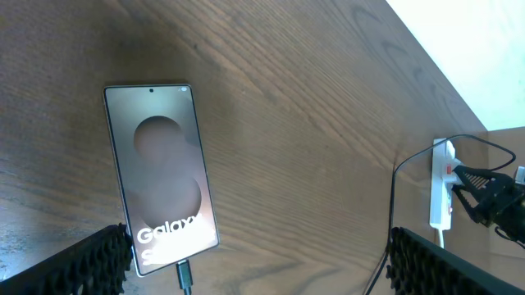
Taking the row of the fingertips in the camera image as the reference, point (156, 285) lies below it.
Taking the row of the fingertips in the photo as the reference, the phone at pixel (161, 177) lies above it.
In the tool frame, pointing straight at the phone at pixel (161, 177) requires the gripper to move down.
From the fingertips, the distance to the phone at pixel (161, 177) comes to 16.8 centimeters.
